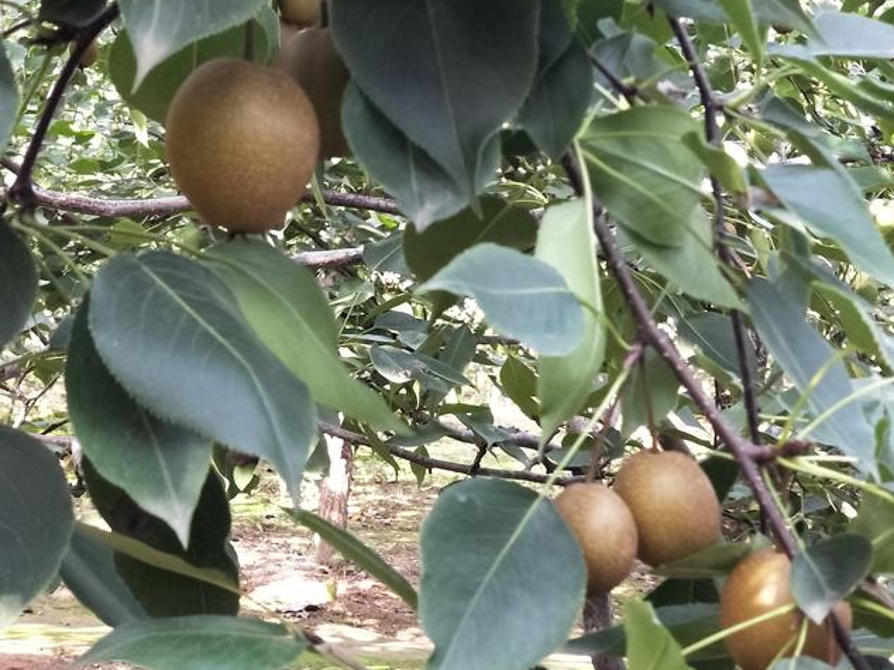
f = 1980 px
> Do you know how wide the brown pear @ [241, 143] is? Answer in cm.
5.4 cm.
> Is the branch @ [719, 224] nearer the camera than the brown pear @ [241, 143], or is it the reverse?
The brown pear.
